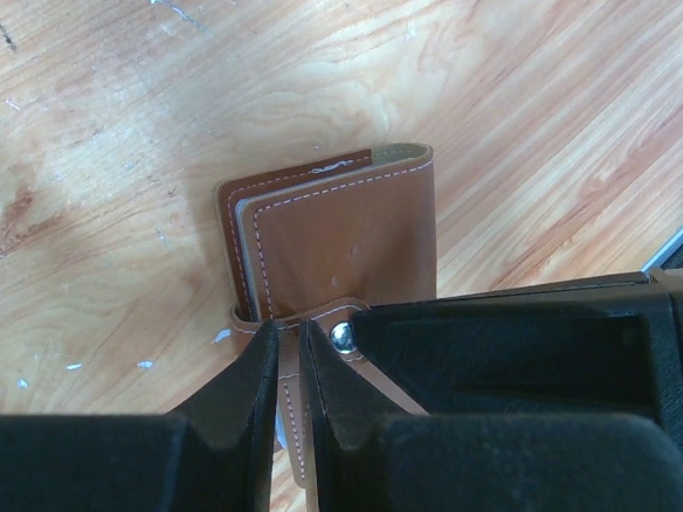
<question>is the spot at pixel 96,69 more distant from the lens than the spot at pixel 273,160
Yes or no?</question>
<answer>no</answer>
<question>Which sits in front relative to the camera, the spot at pixel 183,29 or the spot at pixel 383,269?</question>
<answer>spot at pixel 183,29</answer>
<question>Not the pixel distance, the real one: how far is the spot at pixel 349,306 from the spot at pixel 96,69? I need it in mm. A rough figure will do.</question>
<answer>99</answer>
